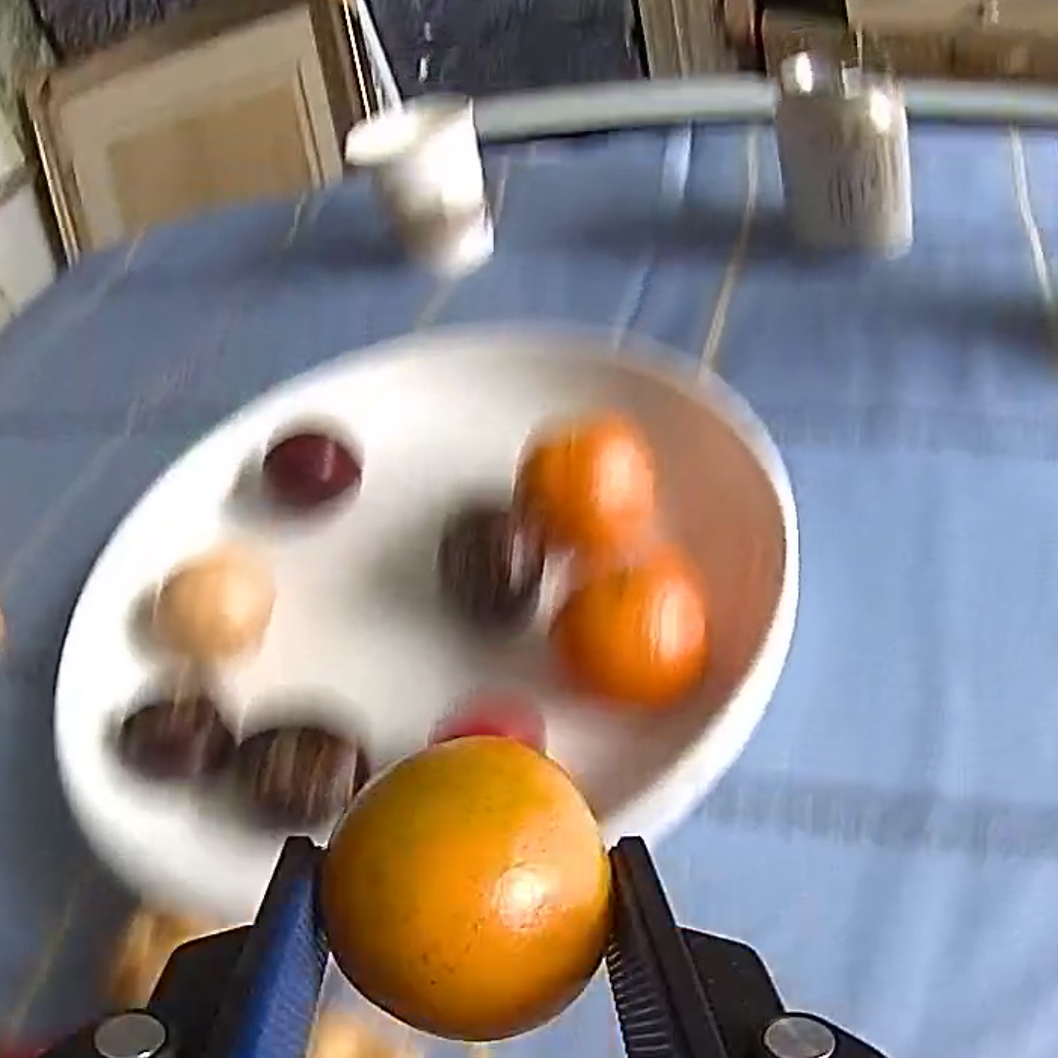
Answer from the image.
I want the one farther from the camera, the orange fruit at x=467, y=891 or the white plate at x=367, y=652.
the white plate
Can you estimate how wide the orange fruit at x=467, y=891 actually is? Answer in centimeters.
3.6 cm
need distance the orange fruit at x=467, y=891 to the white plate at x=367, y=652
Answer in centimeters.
21.9 cm
